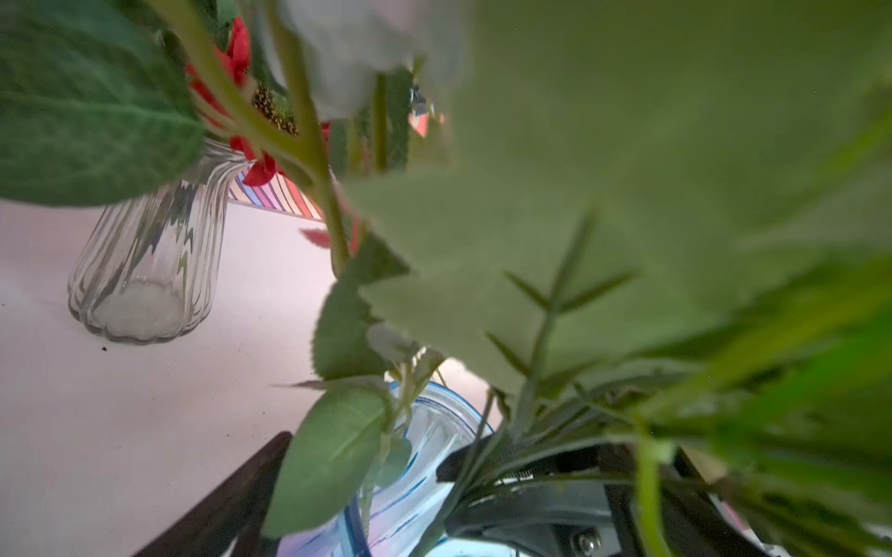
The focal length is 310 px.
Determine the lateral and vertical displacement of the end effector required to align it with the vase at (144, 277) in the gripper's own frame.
The gripper should go 0.258 metres left and 0.034 metres down.
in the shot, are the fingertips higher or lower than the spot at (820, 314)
In the shot, the fingertips appear lower than the spot at (820, 314).
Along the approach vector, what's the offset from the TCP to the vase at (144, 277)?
Still 0.173 metres.
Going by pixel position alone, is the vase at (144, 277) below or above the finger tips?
The vase at (144, 277) appears above the finger tips in the photo.
